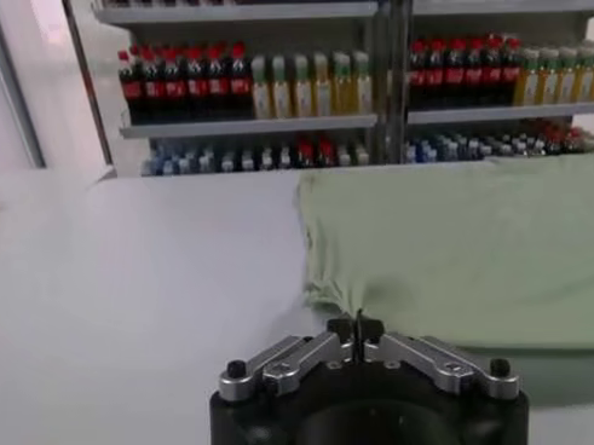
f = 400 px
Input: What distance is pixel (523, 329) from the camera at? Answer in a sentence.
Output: Relative to the camera, pixel (523, 329) sits at a depth of 0.30 meters.
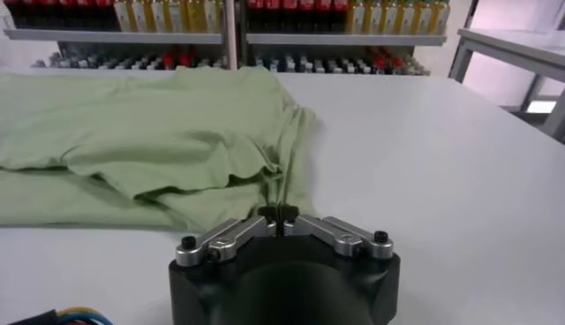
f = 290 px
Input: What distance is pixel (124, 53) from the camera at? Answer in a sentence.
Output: Relative to the camera, pixel (124, 53) sits at a depth of 1.46 meters.
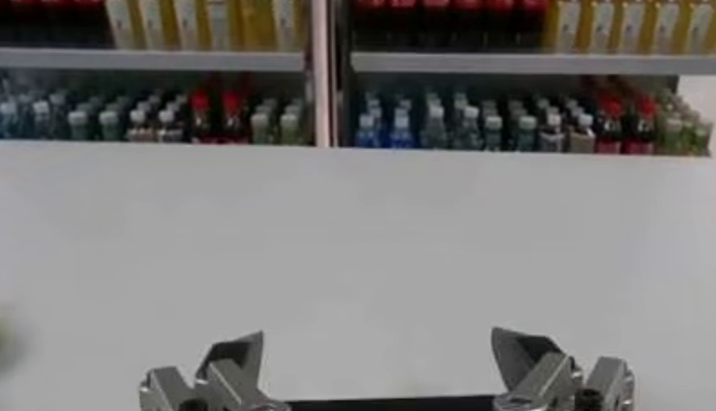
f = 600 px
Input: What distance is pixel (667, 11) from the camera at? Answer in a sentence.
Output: Relative to the camera, pixel (667, 11) sits at a depth of 1.28 meters.
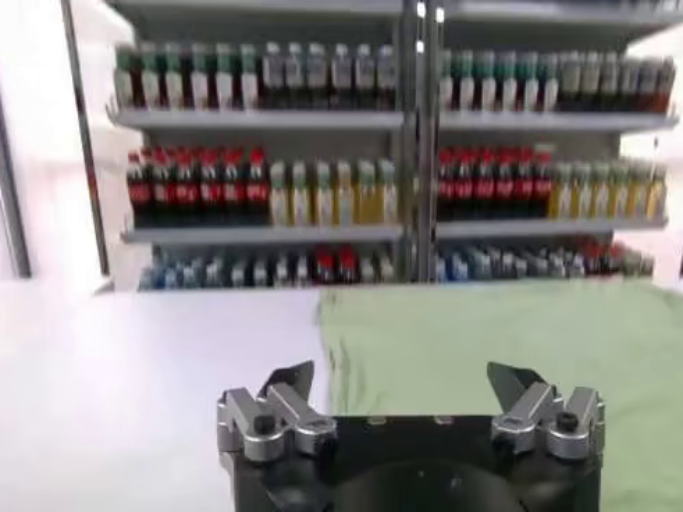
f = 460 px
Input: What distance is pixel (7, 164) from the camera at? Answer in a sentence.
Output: Relative to the camera, pixel (7, 164) sits at a depth of 1.92 meters.
